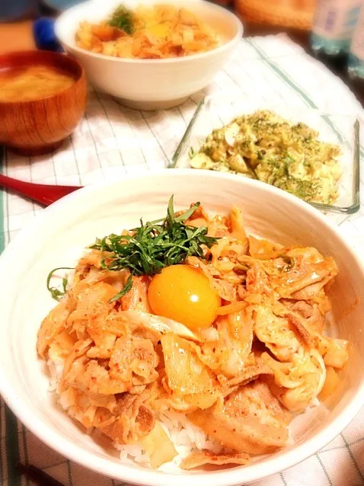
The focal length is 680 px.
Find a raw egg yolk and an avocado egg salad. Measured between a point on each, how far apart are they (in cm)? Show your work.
Raw egg yolk: pixel (184, 296), depth ≈ 34.2 cm
Avocado egg salad: pixel (274, 156), depth ≈ 48.0 cm
Difference across the image ≈ 11.0 cm
Depth difference = 48.0 − 34.2 = 13.8 cm
Distance = √(difference across the image² + depth difference²) = √(11.0² + 13.8²) = 17.6 cm
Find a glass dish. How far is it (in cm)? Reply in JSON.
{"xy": [292, 113], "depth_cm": 53.6}
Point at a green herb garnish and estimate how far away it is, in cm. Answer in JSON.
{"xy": [154, 246], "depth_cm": 35.8}
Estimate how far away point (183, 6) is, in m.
0.626
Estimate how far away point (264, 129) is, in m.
0.493
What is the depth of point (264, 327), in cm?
32.9
